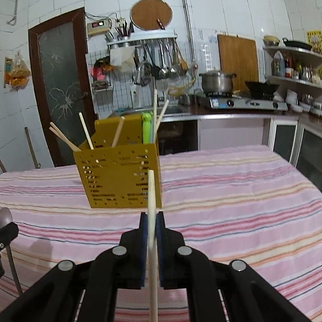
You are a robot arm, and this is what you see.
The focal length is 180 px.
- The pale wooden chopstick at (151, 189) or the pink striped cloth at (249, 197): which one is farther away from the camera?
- the pink striped cloth
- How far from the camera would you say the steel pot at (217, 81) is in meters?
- 1.114 m
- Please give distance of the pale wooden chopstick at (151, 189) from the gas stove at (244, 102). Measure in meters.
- 1.205 m
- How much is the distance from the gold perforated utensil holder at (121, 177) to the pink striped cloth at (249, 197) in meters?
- 0.255 m
